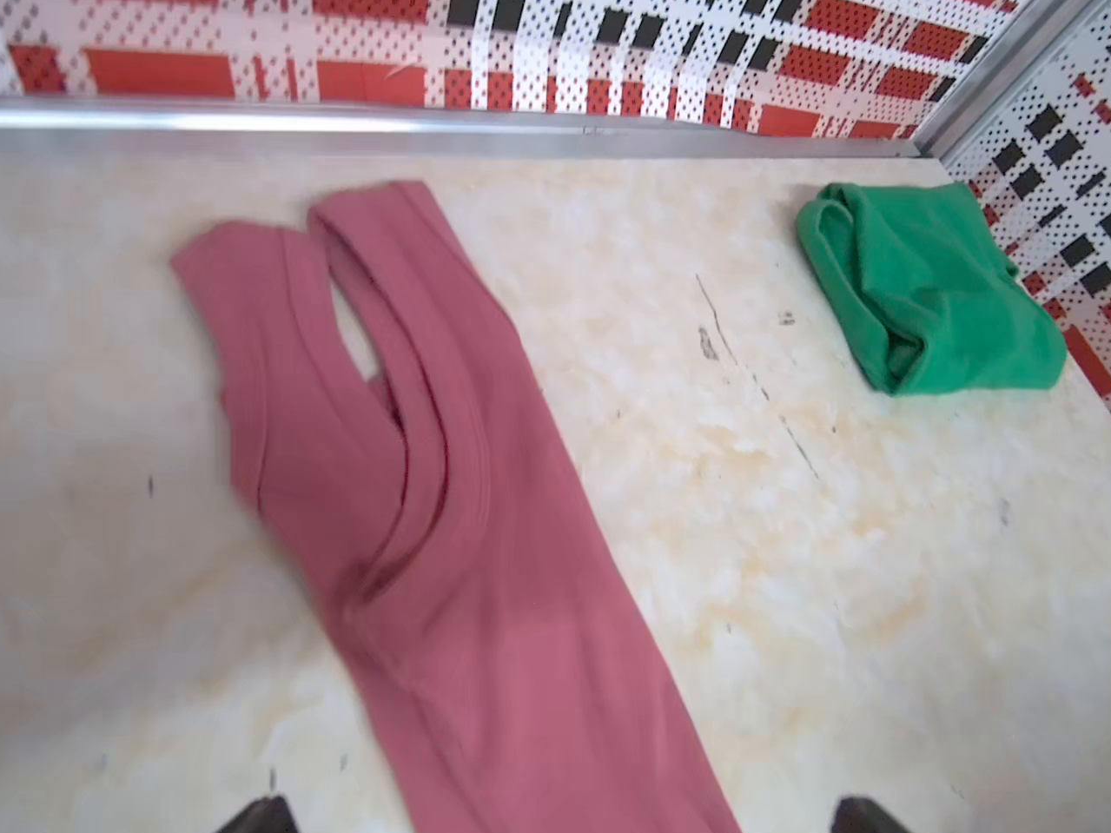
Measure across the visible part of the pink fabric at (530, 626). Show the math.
Physical size ~ 12.4 cm
Edge pixels: (367, 707), (622, 582)
Apparent size = sqrt((622 - 367)**2 + (707 - 582)**2) = 284 px
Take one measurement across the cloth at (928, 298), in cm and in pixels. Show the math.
Physical size ~ 15.8 cm
Edge pixels: (858, 186), (984, 388)
Apparent size = sqrt((984 - 858)**2 + (388 - 186)**2) = 238 px
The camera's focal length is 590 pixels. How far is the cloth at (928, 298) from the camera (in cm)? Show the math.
Depth = focal length * physical size / apparent size = 590 * 15.8 / 238 = 39.2 cm
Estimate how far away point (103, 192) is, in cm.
27.3
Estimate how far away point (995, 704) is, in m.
0.332
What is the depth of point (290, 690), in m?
0.221
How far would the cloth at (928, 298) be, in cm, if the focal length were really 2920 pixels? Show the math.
Depth = focal length * physical size / apparent size = 2920 * 15.8 / 238 = 193.8 cm
